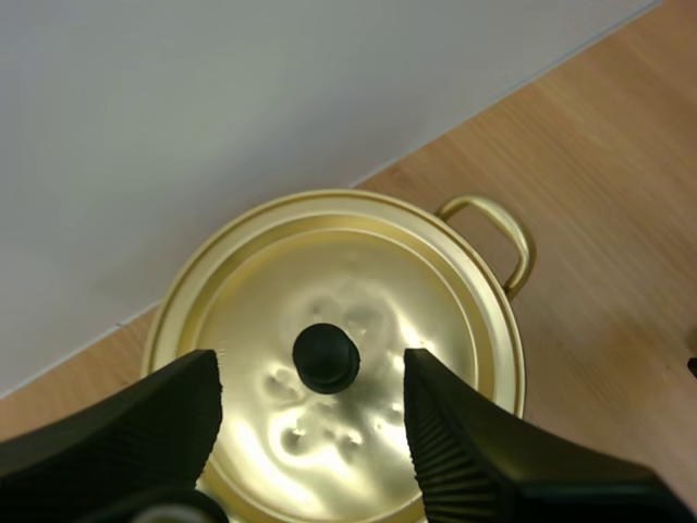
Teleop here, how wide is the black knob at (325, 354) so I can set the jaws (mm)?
~30 millimeters.
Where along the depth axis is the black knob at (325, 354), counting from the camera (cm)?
~16.9 centimeters.
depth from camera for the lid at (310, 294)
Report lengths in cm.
~20.6 centimeters.
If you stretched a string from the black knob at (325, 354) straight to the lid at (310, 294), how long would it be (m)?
~0.043 meters.
